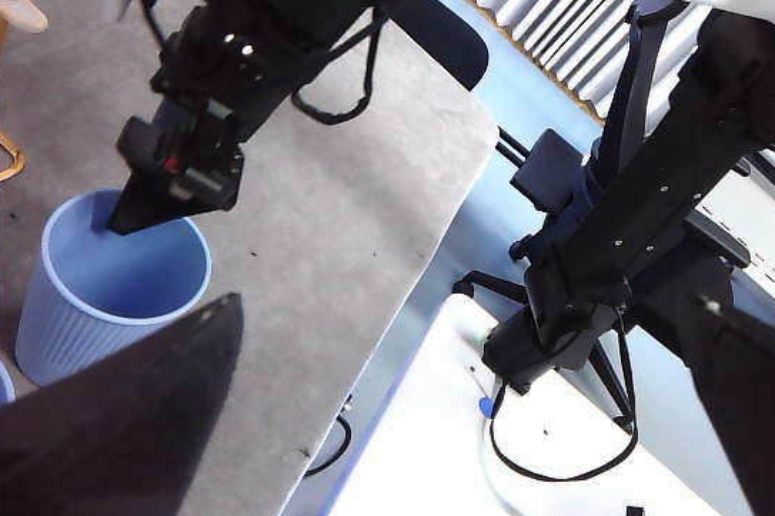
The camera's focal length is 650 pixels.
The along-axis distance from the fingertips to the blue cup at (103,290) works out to 23.0 cm.
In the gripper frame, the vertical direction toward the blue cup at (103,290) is down.
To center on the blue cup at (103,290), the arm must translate left.
